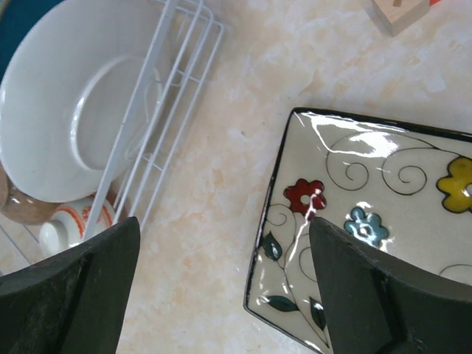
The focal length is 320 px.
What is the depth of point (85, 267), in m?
0.092
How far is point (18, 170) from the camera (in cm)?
23.1
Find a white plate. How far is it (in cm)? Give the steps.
Position in the image: (68, 82)
Edges: (7, 68), (124, 111)
Span in pixels = sqrt((124 - 7)^2 + (111 - 68)^2) = 125 px
Actual span: about 9.2 cm
Depth = focal length * actual span / span in pixels = 320 * 9.2 / 125 = 23.6 cm
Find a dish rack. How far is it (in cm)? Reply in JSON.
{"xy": [192, 29], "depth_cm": 37.3}
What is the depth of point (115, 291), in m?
0.116
